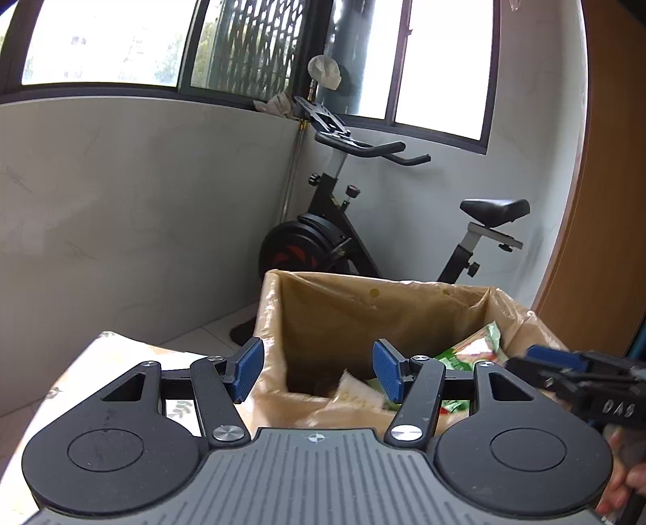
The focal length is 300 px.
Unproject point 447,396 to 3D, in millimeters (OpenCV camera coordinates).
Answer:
(44, 42, 91)

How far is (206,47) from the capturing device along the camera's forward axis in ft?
3.290

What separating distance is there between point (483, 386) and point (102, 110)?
1.043m

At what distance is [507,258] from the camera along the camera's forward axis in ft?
3.345

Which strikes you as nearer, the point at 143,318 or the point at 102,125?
the point at 102,125

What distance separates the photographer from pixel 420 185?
1.184m

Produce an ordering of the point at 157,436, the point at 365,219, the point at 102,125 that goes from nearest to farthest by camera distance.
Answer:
the point at 157,436 < the point at 102,125 < the point at 365,219

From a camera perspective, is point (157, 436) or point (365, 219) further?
point (365, 219)

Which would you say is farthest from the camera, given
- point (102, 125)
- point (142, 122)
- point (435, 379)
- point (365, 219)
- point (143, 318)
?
point (365, 219)

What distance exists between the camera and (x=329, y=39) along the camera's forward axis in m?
1.369

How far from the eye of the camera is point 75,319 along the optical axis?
76.3cm

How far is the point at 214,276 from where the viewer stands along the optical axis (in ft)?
4.217

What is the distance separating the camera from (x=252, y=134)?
1.184 meters

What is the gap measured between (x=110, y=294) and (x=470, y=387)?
1.103m

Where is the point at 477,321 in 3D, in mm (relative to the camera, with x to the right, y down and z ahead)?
(192, 57, 331)

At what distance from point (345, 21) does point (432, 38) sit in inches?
21.96

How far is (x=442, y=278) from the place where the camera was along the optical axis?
0.966 m

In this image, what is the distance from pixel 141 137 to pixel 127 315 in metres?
0.635

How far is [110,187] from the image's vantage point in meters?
0.760

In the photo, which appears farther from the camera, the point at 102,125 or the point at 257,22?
the point at 257,22

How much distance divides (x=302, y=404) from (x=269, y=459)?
0.093 metres

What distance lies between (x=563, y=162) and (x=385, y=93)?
91.0cm

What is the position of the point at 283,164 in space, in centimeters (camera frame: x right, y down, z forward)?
(-17.6, -53.3, 140.2)
